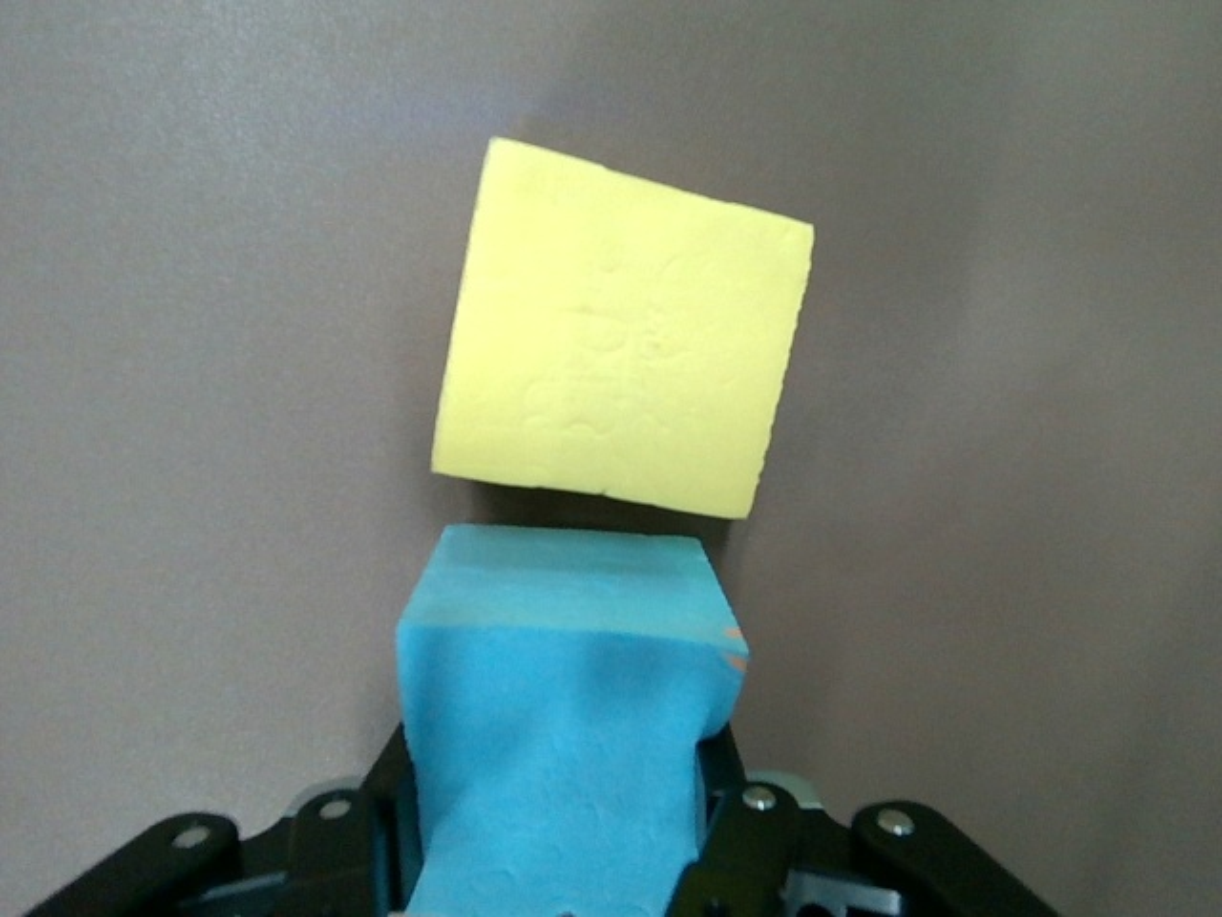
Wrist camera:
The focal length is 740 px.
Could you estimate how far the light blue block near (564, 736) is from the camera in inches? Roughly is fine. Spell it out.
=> Five inches.
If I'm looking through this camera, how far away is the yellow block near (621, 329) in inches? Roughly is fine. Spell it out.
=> Five inches.
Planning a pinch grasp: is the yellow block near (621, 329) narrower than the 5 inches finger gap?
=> Yes.
